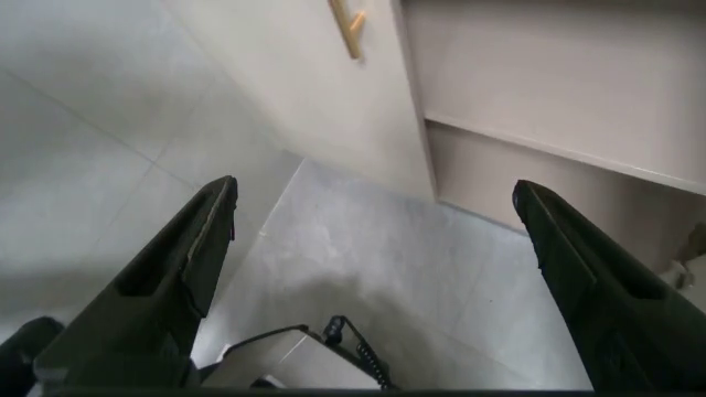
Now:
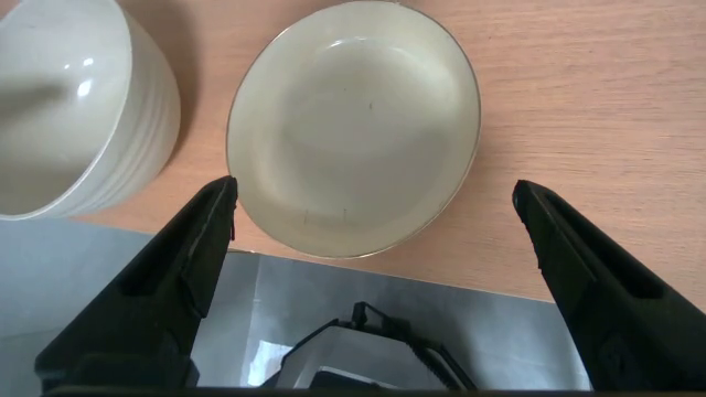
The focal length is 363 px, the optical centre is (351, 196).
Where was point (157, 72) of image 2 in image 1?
out of view
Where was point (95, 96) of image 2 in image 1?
out of view
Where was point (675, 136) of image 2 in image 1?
out of view
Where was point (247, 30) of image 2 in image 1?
out of view
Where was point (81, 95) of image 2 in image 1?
out of view
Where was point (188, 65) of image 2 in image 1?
out of view
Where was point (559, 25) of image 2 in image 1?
out of view
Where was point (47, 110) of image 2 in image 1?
out of view
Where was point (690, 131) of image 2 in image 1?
out of view
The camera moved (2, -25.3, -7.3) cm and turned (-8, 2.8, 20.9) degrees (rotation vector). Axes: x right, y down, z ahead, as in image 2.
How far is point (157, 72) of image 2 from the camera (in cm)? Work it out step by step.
Same point in image 1: out of view, so can't triangulate
Depth by eye ≈ 20.8 cm
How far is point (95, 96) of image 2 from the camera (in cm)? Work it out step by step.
Same point in image 1: out of view, so can't triangulate
Depth by eye ≈ 26.8 cm
